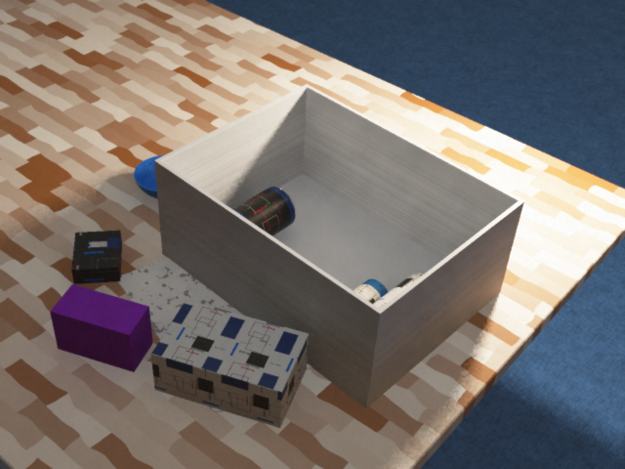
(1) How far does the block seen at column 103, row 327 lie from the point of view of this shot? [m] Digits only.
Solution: 1.06
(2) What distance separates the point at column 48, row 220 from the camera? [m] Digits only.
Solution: 1.32
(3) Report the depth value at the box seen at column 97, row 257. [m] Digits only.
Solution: 1.22
